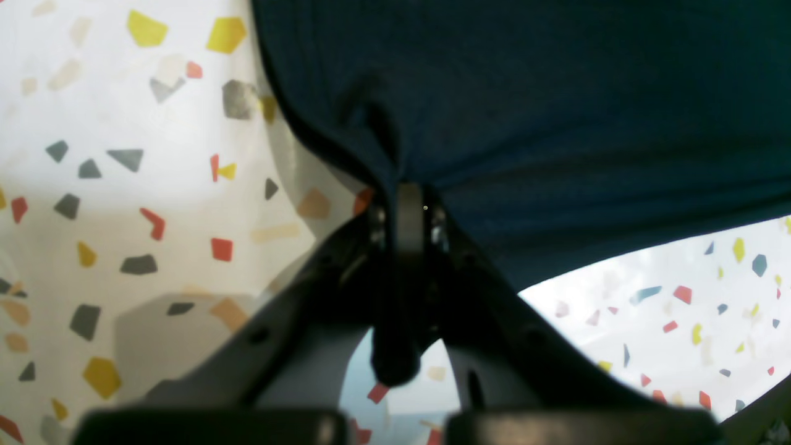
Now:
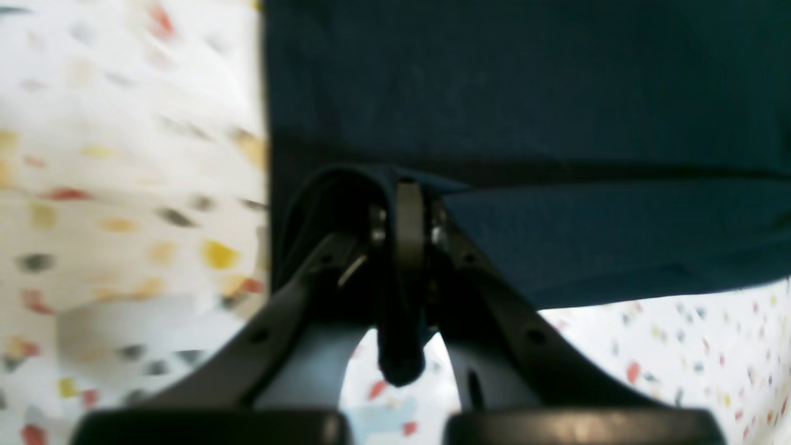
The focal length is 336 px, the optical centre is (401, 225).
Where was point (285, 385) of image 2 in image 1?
on the gripper
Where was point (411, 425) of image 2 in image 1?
hidden
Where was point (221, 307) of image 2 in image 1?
[152, 96]
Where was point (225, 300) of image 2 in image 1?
[155, 87]
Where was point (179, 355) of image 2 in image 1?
[110, 156]
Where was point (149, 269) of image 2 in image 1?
[54, 48]
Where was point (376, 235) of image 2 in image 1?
on the gripper
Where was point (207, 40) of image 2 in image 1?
out of view
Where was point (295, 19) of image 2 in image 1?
out of view
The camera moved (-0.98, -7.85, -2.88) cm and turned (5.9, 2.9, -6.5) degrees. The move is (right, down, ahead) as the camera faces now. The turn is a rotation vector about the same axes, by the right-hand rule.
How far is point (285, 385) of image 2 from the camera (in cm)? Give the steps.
In image 1: it moves with the camera, so can't triangulate
Depth by eye ≈ 5.9 cm
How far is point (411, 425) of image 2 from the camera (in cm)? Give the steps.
In image 1: hidden, so can't triangulate
Depth by eye ≈ 16.8 cm
